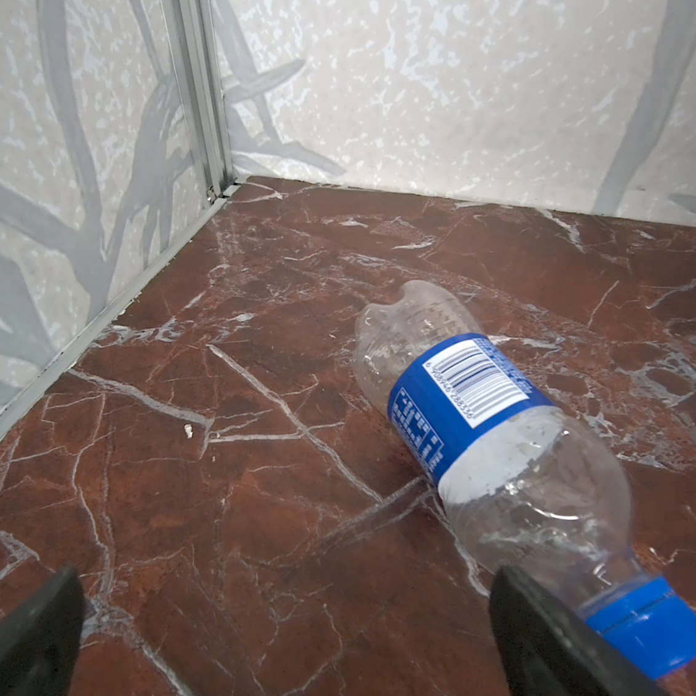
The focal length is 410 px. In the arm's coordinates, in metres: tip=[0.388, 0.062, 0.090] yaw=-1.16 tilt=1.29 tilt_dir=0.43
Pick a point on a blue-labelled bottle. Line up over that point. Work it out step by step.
Blue-labelled bottle: pixel (486, 431)
Going straight down, the gripper lands at: (299, 683)
Error right in the image ~ 0.073 m
Error up in the image ~ 0.058 m
Image right, in the arm's axes = (cos(yaw), sin(yaw)) = (cos(-1.16), sin(-1.16)) = (0.399, -0.917)
Image up, in the arm's axes = (-sin(yaw), cos(yaw)) = (0.917, 0.399)
Move = error right * image right + error up * image up = 0.073 * (0.399, -0.917) + 0.058 * (0.917, 0.399) = (0.082, -0.044) m
New position = tip + move = (0.388, 0.062) + (0.082, -0.044) = (0.470, 0.018) m
Distance to move = sqrt(0.082**2 + (-0.044)**2) = 0.093 m
Lined up before moving (within 0.02 m)? 0.093 >= 0.02, so no
